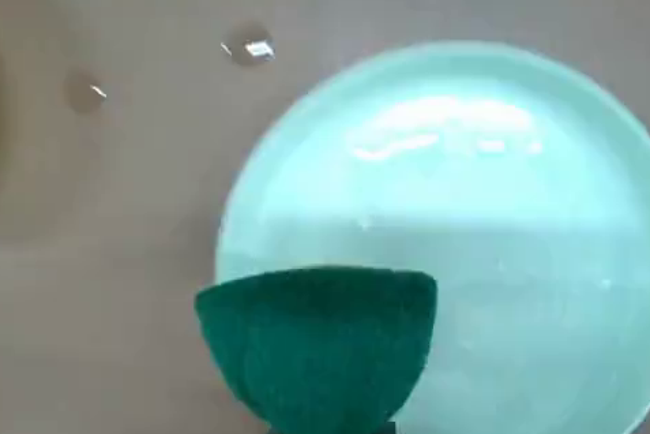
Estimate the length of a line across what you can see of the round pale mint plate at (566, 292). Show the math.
Physical size ≈ 18.2 cm
Edge pixels: (320, 86), (638, 425)
Size in pixels = sqrt((638 - 320)^2 + (425 - 86)^2) = 465 px
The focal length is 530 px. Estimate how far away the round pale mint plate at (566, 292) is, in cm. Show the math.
Distance = focal length * physical size / size in pixels = 530 * 18.2 / 465 = 20.7 cm
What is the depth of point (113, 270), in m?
0.23
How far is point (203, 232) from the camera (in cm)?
22.8
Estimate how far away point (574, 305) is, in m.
0.22
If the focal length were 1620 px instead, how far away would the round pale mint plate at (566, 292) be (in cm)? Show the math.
Distance = focal length * physical size / size in pixels = 1620 * 18.2 / 465 = 63.4 cm
